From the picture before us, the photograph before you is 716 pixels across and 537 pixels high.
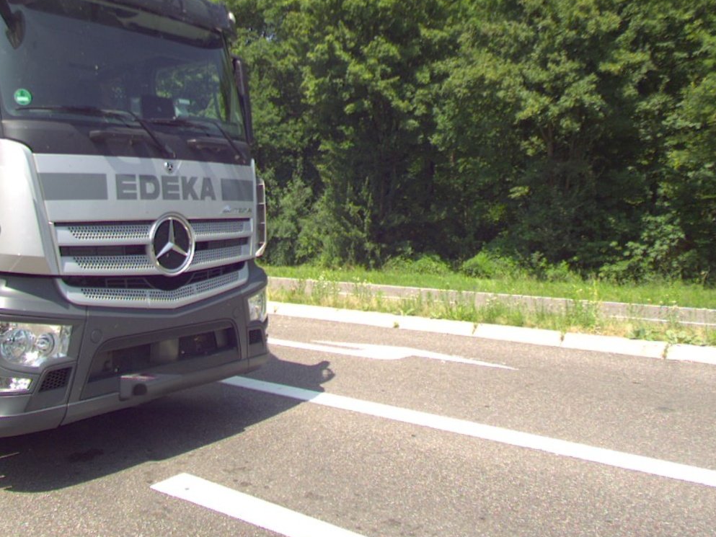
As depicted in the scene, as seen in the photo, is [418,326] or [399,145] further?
[399,145]

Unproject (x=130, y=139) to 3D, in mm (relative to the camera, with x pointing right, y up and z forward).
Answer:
(-1378, 758, 4179)

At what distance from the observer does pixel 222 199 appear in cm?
494

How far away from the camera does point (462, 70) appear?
23.7 m

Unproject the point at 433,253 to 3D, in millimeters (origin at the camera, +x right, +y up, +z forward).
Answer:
(2750, 585, 27968)

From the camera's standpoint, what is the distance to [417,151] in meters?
26.9

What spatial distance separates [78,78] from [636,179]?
2069cm

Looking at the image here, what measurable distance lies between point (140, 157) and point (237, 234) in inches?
40.4

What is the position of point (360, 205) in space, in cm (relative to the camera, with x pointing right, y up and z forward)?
(5, 234, 2751)

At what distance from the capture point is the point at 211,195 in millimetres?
4804

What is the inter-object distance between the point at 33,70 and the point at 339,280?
18.6 feet

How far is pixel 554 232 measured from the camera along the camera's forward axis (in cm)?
2405

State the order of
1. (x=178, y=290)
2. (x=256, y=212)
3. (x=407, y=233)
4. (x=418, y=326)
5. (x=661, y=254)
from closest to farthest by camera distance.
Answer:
(x=178, y=290) < (x=256, y=212) < (x=418, y=326) < (x=661, y=254) < (x=407, y=233)

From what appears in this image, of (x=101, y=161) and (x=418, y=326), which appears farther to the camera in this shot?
(x=418, y=326)

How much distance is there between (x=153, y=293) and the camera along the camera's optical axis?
432 cm

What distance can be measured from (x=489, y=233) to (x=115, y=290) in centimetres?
2795

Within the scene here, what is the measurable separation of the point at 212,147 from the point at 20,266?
64.6 inches

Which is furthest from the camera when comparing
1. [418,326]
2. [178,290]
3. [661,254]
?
[661,254]

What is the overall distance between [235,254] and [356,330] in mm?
4474

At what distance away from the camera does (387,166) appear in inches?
1078

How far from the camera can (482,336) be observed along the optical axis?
8.81m

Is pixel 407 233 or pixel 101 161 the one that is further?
pixel 407 233

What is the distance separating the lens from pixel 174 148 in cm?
446
